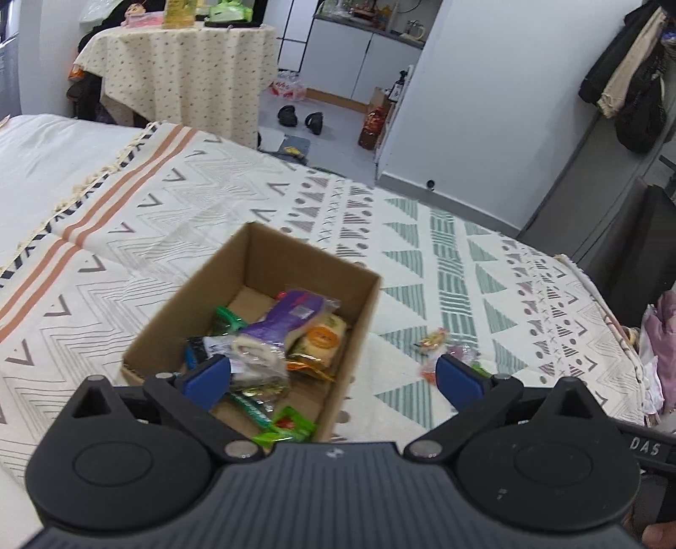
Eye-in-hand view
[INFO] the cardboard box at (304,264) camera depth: 326 millimetres.
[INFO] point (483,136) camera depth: 1333 millimetres.
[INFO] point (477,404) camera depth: 75 millimetres.
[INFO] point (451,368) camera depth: 118 millimetres.
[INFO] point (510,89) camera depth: 1115 millimetres.
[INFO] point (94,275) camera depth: 325 millimetres.
